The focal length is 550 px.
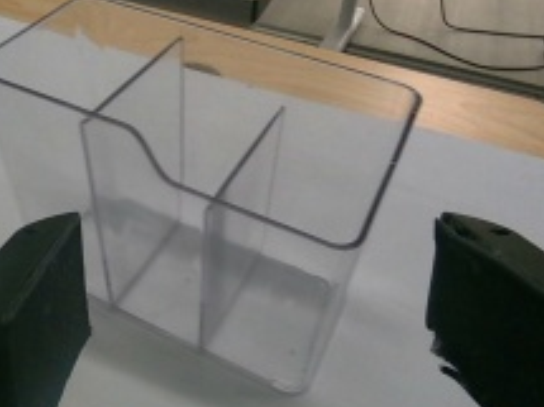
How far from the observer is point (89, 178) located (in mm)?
169

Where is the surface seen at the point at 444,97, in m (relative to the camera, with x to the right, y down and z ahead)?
(0.119, -0.074, 0.403)

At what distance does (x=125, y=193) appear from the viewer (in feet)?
0.551

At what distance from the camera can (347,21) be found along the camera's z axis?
1.658 metres

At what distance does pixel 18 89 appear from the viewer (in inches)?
6.20

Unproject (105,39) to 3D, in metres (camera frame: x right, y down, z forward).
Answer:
(-0.065, -0.064, 0.208)

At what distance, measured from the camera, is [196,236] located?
0.548ft

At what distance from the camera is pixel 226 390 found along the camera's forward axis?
0.674ft

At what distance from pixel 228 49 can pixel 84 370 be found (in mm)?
132

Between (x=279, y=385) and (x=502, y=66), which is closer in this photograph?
(x=279, y=385)

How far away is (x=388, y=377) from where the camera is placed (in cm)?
21.8

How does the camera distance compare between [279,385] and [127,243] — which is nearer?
[127,243]

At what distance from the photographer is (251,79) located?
7.96 inches

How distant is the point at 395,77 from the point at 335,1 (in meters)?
1.581

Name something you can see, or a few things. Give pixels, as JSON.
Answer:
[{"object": "clear plastic organizer", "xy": [206, 193]}]

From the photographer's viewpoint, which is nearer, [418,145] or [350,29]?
[418,145]

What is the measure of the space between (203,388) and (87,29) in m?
0.144

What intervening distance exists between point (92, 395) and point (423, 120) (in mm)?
279
